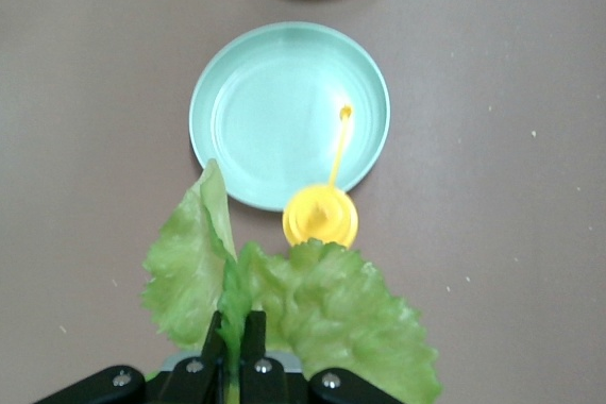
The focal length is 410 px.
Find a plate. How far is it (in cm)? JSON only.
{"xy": [271, 95], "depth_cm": 42.8}
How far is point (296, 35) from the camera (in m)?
0.427
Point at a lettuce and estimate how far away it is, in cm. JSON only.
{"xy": [327, 303], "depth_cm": 15.7}
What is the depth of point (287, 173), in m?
0.403
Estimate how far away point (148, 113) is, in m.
0.448
